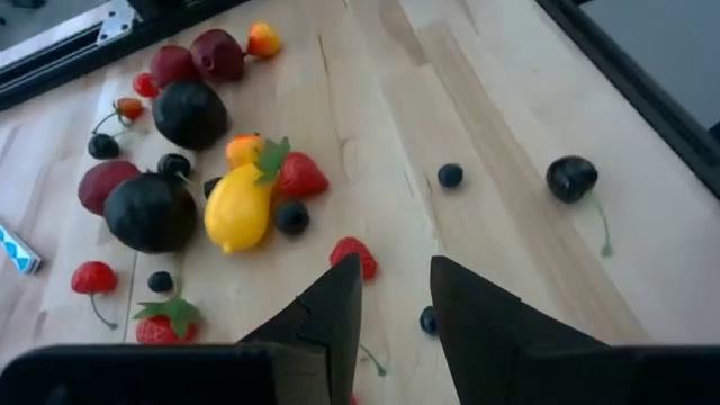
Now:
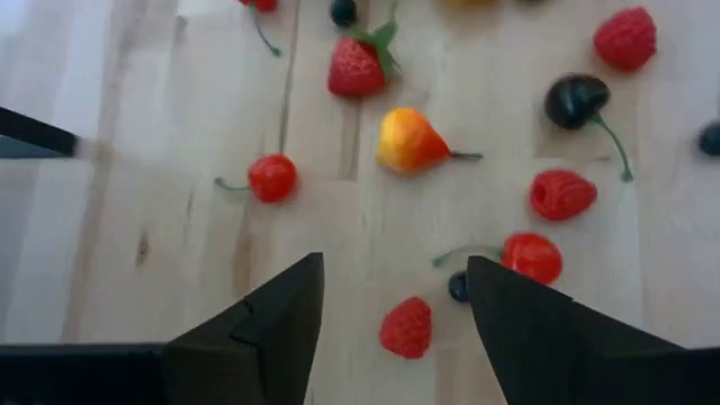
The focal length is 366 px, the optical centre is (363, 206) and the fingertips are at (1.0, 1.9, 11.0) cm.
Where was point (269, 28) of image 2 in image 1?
[109, 306]
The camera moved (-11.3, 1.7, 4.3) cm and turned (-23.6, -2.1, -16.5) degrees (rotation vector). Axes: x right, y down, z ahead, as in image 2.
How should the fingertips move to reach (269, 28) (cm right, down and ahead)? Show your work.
Same point in image 1: (109, 306)
Lens distortion: small
Without the rotation = (109, 306) rotated by (23.6, 2.1, 16.5) degrees = (129, 80)
Disparity in x = 129 - 269 = -140 px
Pixels from centre = 129 - 363 = -234 px
Depth = (focal length * move right - pixels from centre * move ahead) / disparity = (366 * (-11.3) - (-234) * 4.3) / (-140) = (-4135.8 - (-1006.2)) / (-140) = -3129.6 / (-140) = 22.4 cm
Right of the camera = (x - centre x) * depth / focal length = (269 - 363) * 22.4 / 366 = -5.8 cm
Down from the camera = (y - centre y) * depth / focal length = (28 - 206) * 22.4 / 366 = -10.9 cm
Offset = (right, down, depth) - fingertips = (-5.8, -10.9, 22.4) - (1.0, 1.9, 11.0) = (-6.8, -12.8, 11.4) cm
Between the fingers? no
